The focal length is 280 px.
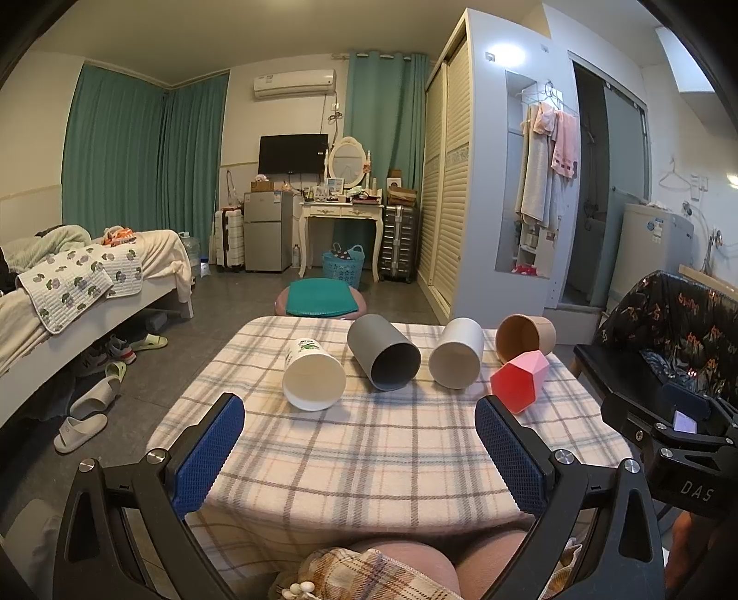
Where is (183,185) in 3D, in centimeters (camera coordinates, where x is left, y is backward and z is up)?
(217.9, -277.6, 163.4)

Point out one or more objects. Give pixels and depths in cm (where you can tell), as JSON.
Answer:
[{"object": "bed", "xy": [69, 295]}, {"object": "pale cup", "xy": [457, 353], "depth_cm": 34.4}, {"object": "pink faceted cup", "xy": [520, 381], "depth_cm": 29.7}, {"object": "brown cup", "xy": [526, 335], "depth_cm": 45.0}, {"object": "plaid table", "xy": [369, 453], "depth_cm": 26.0}, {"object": "grey cup", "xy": [383, 353]}]

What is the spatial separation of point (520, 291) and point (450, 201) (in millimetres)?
746

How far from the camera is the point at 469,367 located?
341mm

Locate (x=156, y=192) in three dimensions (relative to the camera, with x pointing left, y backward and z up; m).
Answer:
(2.599, -2.702, 1.594)

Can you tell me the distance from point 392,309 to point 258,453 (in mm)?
1830

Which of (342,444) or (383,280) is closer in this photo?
(342,444)

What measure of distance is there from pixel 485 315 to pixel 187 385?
1587mm

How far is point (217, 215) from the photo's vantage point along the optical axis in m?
2.514

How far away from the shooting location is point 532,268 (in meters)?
1.413

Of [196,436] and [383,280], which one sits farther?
[383,280]

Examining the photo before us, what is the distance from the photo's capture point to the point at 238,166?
266.4 cm

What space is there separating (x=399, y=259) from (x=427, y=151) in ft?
3.705

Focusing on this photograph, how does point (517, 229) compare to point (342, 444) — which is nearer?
point (342, 444)

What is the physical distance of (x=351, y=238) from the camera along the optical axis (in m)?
2.737

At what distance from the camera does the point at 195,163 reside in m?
2.671

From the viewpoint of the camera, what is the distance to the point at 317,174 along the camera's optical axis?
2.659 meters

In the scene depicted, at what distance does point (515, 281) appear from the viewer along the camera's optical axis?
1.425 meters
